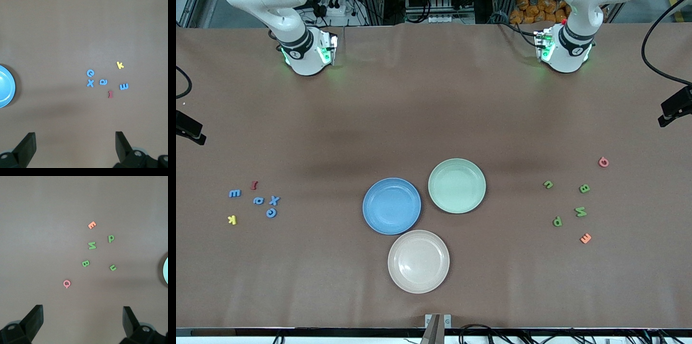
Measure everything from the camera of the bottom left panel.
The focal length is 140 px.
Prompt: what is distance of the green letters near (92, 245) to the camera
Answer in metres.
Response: 0.621 metres

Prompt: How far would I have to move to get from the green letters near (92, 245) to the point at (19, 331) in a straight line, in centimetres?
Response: 53.7 centimetres

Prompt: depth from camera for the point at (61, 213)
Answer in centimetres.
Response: 61.7 centimetres

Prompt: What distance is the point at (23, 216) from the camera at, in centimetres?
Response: 62.6 centimetres

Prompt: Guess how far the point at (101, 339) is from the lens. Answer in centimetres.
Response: 66.5 centimetres

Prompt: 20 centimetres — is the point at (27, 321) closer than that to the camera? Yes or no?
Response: Yes

